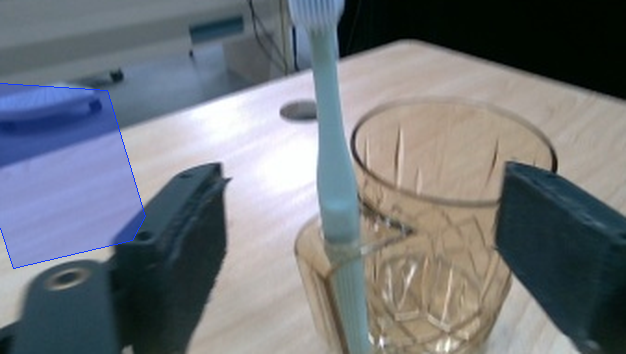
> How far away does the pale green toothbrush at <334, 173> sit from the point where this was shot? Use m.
0.119
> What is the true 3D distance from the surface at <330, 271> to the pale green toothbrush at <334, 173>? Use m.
0.034
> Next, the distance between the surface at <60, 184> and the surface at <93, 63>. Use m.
1.204
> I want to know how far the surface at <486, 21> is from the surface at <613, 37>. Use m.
0.388
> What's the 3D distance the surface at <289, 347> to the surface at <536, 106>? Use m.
0.340
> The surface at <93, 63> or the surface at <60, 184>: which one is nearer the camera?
surface at <60, 184>
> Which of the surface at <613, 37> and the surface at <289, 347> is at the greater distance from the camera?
surface at <613, 37>
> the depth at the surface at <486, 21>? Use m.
1.299
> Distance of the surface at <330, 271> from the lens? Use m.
0.131
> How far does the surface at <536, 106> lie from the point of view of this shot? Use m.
0.393
